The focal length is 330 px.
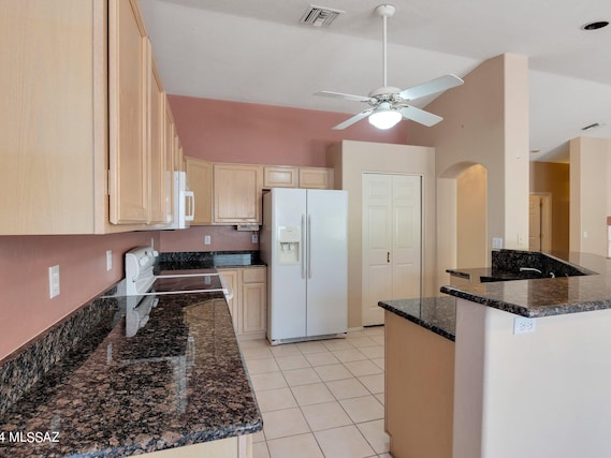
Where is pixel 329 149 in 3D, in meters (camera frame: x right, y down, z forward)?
(0.34, -1.13, 4.70)

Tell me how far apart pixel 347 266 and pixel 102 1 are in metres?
3.62

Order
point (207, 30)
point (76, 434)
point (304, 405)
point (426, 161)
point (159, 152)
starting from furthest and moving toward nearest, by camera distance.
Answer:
point (426, 161), point (207, 30), point (304, 405), point (159, 152), point (76, 434)

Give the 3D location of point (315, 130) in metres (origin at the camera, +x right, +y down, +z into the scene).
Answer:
(0.14, -1.41, 4.74)

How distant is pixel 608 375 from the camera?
54.7 inches

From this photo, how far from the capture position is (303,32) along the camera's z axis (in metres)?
3.16

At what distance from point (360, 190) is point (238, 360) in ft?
11.1

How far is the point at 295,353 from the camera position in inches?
143

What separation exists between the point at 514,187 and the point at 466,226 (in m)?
1.47

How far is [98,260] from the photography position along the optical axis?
5.85ft

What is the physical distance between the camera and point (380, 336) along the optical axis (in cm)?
412

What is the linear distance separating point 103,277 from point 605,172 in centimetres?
724

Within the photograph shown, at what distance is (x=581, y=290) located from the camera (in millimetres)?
1285

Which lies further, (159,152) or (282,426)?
(282,426)

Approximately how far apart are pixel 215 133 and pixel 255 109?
2.07 ft

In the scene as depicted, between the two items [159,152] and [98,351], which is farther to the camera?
[159,152]

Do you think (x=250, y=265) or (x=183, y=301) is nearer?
(x=183, y=301)

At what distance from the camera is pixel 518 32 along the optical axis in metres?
3.02

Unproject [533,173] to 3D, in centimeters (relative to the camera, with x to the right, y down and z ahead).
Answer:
(447, -109, 646)

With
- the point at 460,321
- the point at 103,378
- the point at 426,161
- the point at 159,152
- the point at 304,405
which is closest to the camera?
the point at 103,378

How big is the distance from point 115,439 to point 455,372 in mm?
1211

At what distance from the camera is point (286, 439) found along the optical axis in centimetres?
219

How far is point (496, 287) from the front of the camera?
130cm
